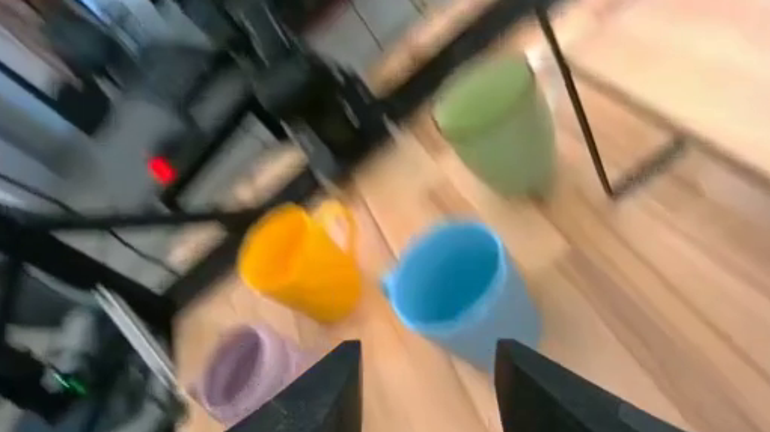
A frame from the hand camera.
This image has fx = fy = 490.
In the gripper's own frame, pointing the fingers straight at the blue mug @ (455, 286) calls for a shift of 0.043 m to the right and 0.094 m down.
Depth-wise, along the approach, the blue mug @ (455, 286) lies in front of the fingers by 0.274 m.
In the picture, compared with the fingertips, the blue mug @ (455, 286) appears higher.
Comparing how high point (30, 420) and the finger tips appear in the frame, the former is lower.
